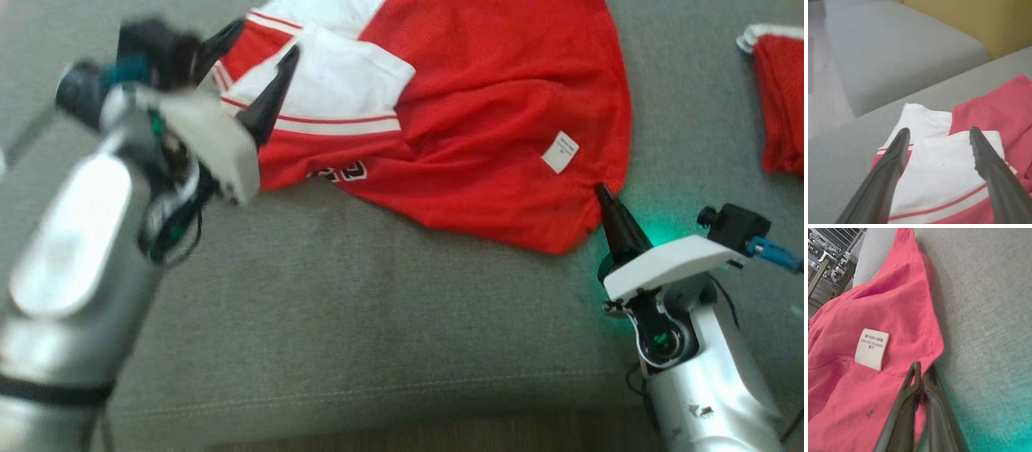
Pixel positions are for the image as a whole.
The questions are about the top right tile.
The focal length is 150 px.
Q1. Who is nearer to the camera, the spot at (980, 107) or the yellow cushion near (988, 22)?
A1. Of the spot at (980, 107) and the yellow cushion near (988, 22), the lower depth value goes to the spot at (980, 107).

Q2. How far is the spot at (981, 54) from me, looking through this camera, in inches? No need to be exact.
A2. The spot at (981, 54) appears at a camera distance of 23 inches.

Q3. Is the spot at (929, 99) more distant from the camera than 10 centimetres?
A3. Yep

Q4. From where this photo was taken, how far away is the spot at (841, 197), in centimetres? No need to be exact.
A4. From where the picture was taken, the spot at (841, 197) is about 22 centimetres away.

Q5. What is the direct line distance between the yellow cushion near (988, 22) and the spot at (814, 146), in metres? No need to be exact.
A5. The spot at (814, 146) lies at a distance from the yellow cushion near (988, 22) of about 0.70 metres.

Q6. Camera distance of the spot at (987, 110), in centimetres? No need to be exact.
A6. From the viewpoint of this photo, the spot at (987, 110) is 24 centimetres away.

